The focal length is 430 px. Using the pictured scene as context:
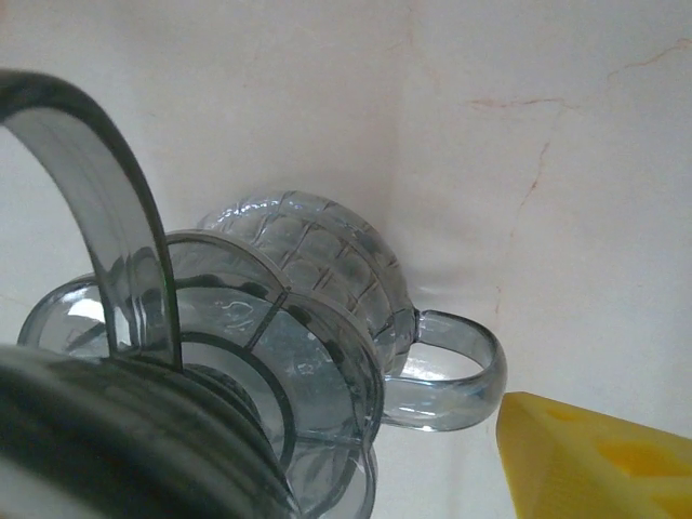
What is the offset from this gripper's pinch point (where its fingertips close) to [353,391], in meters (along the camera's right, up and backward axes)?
(0.001, 0.002, -0.006)

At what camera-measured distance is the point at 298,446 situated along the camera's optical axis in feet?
0.328

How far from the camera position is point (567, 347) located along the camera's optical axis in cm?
19.7

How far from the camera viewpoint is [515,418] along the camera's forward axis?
8.5cm

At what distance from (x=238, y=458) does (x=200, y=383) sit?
0.021m

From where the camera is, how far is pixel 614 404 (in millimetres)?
200

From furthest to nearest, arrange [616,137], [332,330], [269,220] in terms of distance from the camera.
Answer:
1. [616,137]
2. [269,220]
3. [332,330]

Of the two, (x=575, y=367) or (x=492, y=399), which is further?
(x=575, y=367)

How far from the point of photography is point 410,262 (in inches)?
7.68

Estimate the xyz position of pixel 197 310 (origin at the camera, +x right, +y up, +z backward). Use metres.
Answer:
(-0.033, -0.011, -0.095)

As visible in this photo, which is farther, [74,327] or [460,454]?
[460,454]

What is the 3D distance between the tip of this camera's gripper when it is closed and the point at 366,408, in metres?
0.010

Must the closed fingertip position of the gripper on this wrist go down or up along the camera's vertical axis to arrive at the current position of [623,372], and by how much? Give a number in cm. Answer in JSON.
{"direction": "down", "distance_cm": 1.9}

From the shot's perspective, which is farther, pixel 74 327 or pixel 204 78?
pixel 204 78

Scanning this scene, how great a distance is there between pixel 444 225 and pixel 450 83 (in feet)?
0.197

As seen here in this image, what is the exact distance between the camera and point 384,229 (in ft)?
0.632

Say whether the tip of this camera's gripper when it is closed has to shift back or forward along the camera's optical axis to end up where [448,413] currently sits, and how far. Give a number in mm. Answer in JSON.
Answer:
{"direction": "forward", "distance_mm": 24}

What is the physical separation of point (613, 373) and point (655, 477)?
162mm

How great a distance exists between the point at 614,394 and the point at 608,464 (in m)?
0.167

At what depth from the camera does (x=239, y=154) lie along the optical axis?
19.2 centimetres

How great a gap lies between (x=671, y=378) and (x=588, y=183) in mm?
101

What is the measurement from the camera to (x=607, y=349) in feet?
0.640

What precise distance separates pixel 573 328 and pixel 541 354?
0.019 m

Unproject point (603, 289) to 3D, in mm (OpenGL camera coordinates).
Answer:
(117, -13, -190)

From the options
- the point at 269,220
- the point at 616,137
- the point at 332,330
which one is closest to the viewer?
the point at 332,330

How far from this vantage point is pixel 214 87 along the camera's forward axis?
0.187m

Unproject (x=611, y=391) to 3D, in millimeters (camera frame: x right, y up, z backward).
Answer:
(127, -63, -199)
